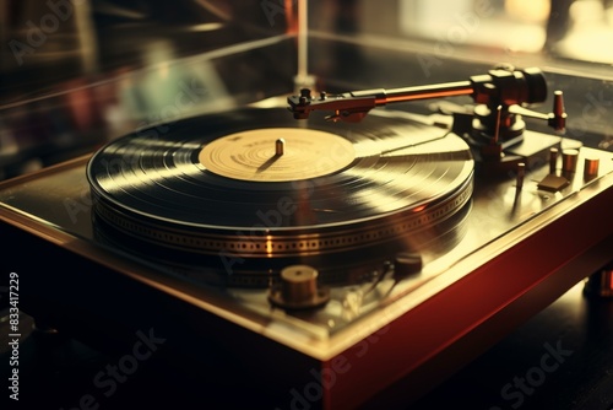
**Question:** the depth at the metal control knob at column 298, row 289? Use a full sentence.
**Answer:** In camera coordinates, the metal control knob at column 298, row 289 has a depth of 35.2 inches.

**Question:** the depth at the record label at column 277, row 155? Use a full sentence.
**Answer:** In camera coordinates, the record label at column 277, row 155 has a depth of 43.3 inches.

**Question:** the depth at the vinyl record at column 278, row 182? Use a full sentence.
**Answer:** In camera coordinates, the vinyl record at column 278, row 182 has a depth of 40.9 inches.

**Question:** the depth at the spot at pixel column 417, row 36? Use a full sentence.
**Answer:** In camera coordinates, the spot at pixel column 417, row 36 has a depth of 55.2 inches.

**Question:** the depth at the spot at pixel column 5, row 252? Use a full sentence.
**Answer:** In camera coordinates, the spot at pixel column 5, row 252 has a depth of 41.3 inches.

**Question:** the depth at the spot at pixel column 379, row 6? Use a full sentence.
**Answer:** In camera coordinates, the spot at pixel column 379, row 6 has a depth of 56.2 inches.

